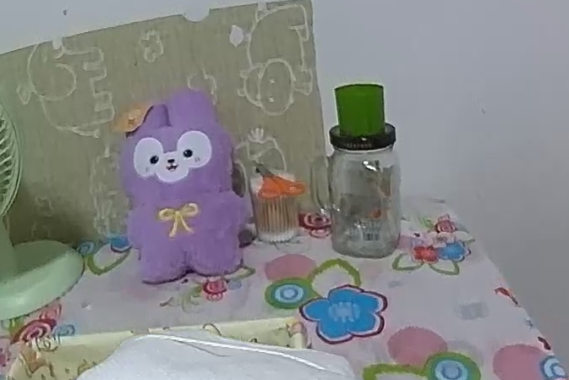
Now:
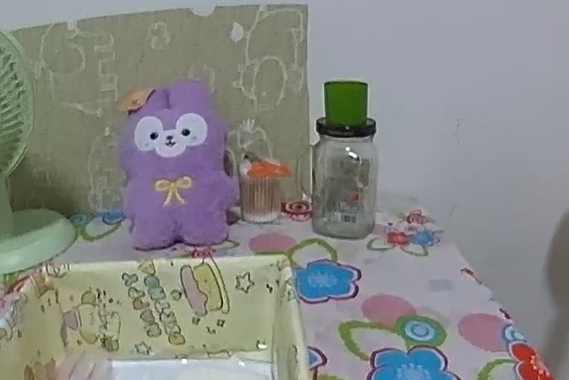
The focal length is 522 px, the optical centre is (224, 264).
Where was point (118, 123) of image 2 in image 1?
[117, 144]
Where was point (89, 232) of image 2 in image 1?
[96, 263]
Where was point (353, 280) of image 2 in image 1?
[378, 311]
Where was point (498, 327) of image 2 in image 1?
[537, 360]
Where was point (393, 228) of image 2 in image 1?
[420, 240]
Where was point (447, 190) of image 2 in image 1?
[477, 187]
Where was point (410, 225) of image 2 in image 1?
[439, 235]
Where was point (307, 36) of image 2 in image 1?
[312, 33]
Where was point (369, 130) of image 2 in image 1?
[388, 139]
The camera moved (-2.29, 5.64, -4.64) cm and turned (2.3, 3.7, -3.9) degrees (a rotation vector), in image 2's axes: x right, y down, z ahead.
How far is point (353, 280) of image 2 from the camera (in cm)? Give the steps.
Same point in image 1: (378, 311)
Lens distortion: too large to triangulate
Estimated depth ≈ 53.6 cm
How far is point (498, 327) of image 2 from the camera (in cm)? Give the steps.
Same point in image 1: (537, 360)
Lens distortion: too large to triangulate
Estimated depth ≈ 44.1 cm
